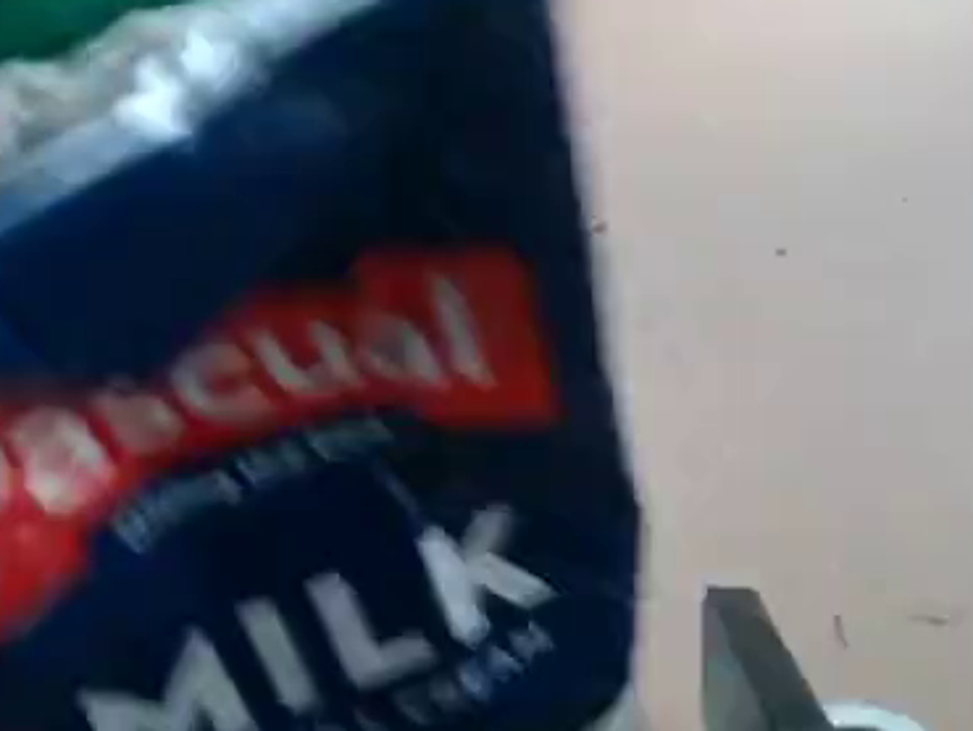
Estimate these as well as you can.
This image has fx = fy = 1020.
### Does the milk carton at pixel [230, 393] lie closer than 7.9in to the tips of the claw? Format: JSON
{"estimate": true}

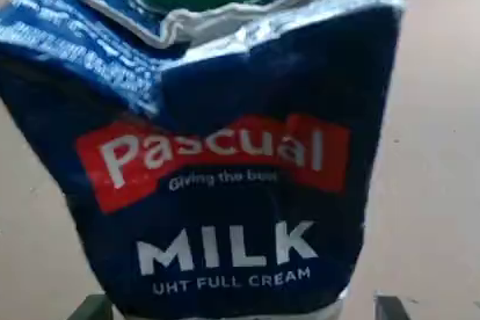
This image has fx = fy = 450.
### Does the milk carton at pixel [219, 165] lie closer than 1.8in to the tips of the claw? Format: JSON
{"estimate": false}

